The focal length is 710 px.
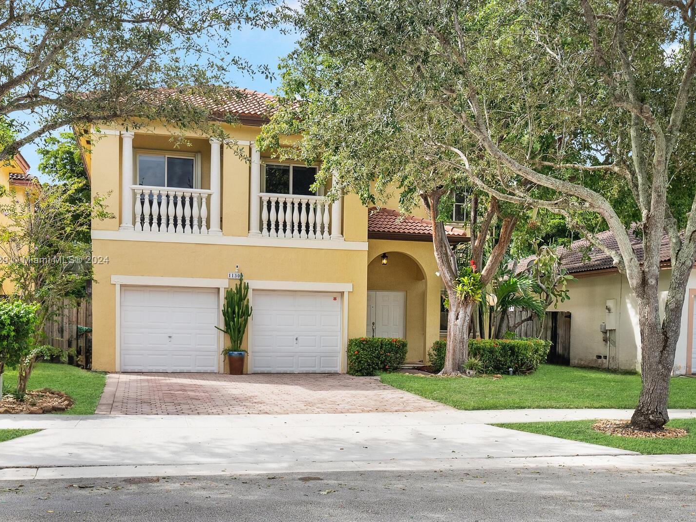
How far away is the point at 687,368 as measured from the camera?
59.5ft

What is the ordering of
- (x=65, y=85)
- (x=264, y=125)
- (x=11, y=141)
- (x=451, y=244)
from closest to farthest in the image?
1. (x=65, y=85)
2. (x=11, y=141)
3. (x=264, y=125)
4. (x=451, y=244)

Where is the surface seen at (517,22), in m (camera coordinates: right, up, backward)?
(2.47, 3.47, -10.36)

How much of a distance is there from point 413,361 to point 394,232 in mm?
3827

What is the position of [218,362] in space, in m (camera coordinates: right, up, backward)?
(-3.03, -2.38, -16.65)

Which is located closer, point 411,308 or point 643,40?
point 643,40

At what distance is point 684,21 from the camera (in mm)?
9898

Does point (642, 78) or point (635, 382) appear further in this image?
point (635, 382)

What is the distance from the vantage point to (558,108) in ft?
34.4

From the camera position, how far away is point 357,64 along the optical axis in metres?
10.3

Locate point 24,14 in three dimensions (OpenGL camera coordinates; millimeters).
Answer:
(-4176, 3180, -9160)

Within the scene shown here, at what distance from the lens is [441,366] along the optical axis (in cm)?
1737

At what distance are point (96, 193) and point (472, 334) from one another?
9848 millimetres

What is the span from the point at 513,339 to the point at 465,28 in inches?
397

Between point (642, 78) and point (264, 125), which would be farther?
point (264, 125)

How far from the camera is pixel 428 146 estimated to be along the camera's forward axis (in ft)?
38.8

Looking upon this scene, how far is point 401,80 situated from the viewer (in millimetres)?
10505

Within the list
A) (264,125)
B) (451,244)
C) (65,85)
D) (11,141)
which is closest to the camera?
(65,85)

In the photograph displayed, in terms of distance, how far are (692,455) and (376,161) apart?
6.58m

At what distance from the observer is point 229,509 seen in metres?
5.79

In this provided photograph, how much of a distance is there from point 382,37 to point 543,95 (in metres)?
2.84

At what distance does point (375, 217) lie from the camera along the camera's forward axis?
762 inches

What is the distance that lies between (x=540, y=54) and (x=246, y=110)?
25.8 ft
